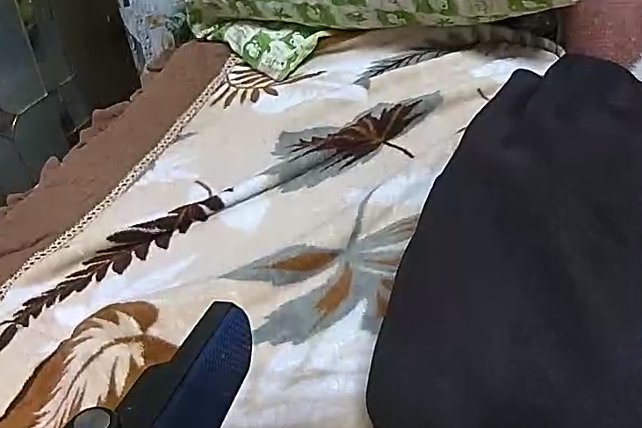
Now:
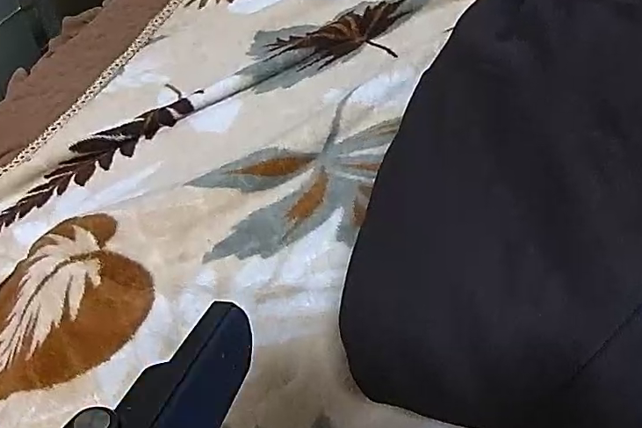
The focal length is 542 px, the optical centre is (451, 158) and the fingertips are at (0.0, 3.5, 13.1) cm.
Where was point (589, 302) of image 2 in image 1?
[590, 379]
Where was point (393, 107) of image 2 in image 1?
[411, 206]
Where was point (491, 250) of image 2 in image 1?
[498, 333]
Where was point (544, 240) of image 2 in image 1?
[546, 323]
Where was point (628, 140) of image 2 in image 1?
[622, 236]
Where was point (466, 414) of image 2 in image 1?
out of view
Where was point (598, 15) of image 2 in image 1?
[594, 119]
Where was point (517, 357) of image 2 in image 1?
[526, 423]
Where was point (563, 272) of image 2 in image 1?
[565, 352]
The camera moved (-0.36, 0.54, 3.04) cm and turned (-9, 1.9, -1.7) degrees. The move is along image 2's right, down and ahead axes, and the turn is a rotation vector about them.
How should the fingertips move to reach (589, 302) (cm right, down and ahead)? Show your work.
Match in image 1: (590, 379)
Lens distortion: too large to triangulate
Depth: about 15.7 cm
Right of the camera: about 4.2 cm
Down from the camera: about 4.4 cm
Offset = (right, down, depth) - fingertips = (4.2, 4.4, 15.7) - (0.0, 3.5, 13.1) = (4.2, 0.9, 2.6) cm
Between the fingers? no
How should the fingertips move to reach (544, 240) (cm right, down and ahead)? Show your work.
Match in image 1: (546, 323)
Lens distortion: too large to triangulate
Depth: about 17.3 cm
Right of the camera = (x - centre x) * depth / focal length = (544 - 451) * 17.3 / 542 = 3.0 cm
Down from the camera = (y - centre y) * depth / focal length = (240 - 158) * 17.3 / 542 = 2.6 cm
Offset = (right, down, depth) - fingertips = (3.0, 2.6, 17.3) - (0.0, 3.5, 13.1) = (3.0, -0.9, 4.2) cm
Between the fingers? no
